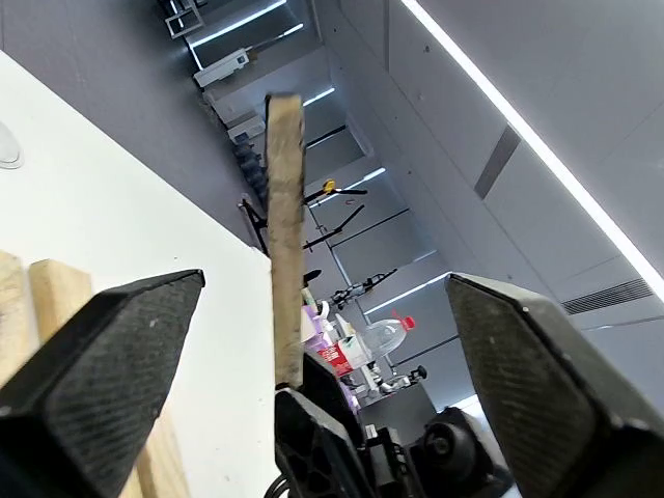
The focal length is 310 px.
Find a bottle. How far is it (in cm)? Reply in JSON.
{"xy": [381, 337], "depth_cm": 81.0}
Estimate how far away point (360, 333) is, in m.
0.834
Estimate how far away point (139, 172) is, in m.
0.473
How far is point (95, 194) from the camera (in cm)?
35.3
